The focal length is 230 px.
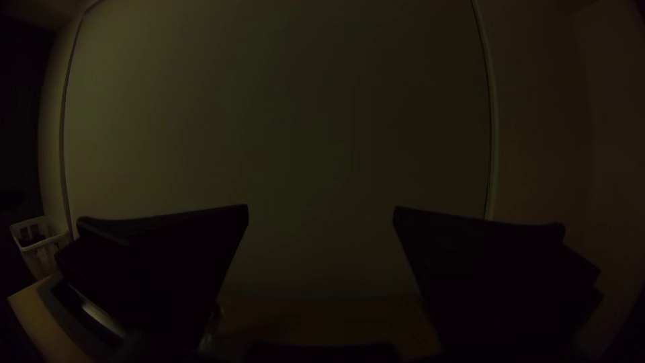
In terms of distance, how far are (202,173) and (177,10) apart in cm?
55.3

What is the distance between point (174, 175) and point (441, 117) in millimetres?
764

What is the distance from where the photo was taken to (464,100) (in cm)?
56.4

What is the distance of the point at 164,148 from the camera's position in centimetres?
55.7

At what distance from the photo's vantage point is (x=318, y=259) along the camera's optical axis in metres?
0.57

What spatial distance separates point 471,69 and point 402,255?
587 mm

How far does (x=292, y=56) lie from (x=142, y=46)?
21.35 inches

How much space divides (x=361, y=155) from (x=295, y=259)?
32.4 cm

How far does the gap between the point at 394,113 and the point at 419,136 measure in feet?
0.30

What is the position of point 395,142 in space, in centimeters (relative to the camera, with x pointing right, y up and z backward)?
(18.7, 2.7, -56.5)

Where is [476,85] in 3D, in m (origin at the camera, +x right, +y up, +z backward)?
(0.468, 0.207, -0.563)

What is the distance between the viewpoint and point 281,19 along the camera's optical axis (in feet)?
1.82

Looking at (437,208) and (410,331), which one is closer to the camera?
(410,331)

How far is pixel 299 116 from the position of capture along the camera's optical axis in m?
0.56

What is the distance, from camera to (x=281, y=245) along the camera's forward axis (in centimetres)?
57.0

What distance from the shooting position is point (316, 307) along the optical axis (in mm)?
519

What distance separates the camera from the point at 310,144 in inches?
22.17

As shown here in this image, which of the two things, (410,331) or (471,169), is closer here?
(410,331)

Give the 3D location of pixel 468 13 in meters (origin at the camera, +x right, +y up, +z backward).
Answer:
(0.505, 0.480, -0.563)

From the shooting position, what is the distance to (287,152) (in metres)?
0.56
